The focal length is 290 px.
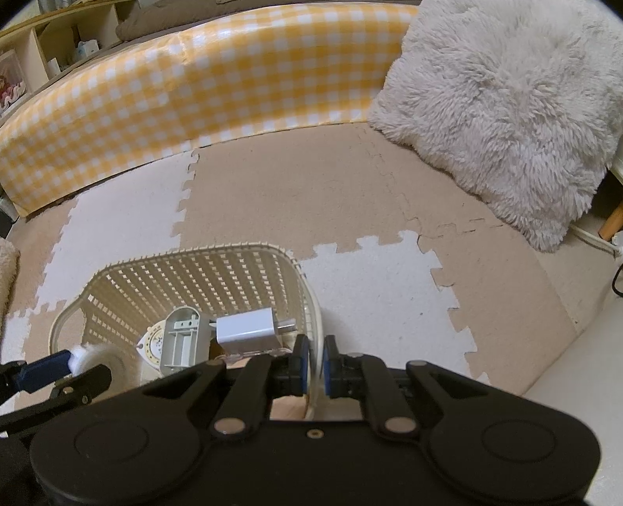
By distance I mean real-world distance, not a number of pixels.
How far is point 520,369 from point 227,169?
46.1cm

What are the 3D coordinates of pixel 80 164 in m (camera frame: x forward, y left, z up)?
(0.430, 0.463, 0.185)

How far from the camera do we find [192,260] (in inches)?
8.10

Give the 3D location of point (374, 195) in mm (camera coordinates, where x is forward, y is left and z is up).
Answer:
(362, -81, 75)

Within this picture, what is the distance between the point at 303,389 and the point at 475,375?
0.20 metres

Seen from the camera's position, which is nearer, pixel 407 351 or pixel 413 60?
pixel 407 351

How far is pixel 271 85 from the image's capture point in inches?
16.36

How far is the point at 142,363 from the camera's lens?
23.8 cm

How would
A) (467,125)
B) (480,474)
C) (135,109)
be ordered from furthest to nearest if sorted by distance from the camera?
1. (135,109)
2. (467,125)
3. (480,474)

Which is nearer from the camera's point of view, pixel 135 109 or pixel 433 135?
pixel 433 135

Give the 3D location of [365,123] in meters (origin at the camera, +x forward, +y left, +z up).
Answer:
(0.485, -0.096, 0.235)

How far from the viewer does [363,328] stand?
254 millimetres

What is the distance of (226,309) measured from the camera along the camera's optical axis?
0.23 metres

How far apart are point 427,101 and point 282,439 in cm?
40.5

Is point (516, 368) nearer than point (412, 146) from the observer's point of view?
Yes

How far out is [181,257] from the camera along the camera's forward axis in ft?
0.67

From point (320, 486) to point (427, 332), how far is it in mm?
235

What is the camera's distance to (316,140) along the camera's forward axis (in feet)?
1.50

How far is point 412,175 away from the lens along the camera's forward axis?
1.254 feet

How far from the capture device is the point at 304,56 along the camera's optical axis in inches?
14.82

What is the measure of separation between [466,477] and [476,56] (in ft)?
1.25

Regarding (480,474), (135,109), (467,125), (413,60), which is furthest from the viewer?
(135,109)

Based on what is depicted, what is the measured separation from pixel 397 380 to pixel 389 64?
19.32 inches
